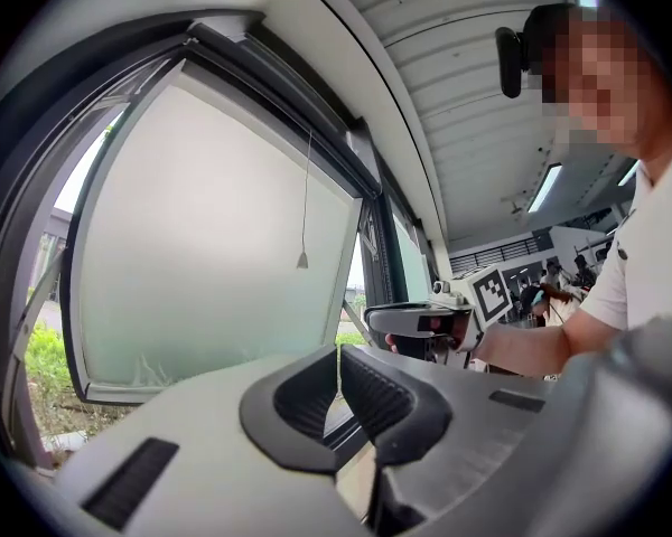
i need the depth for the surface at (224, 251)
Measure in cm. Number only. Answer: 37.0
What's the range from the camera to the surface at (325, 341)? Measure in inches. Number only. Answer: 26.9
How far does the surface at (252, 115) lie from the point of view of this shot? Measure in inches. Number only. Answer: 13.0
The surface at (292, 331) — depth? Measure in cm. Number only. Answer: 55.9
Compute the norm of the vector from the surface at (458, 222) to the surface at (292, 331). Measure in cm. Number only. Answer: 349.3
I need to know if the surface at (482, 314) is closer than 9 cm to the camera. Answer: no
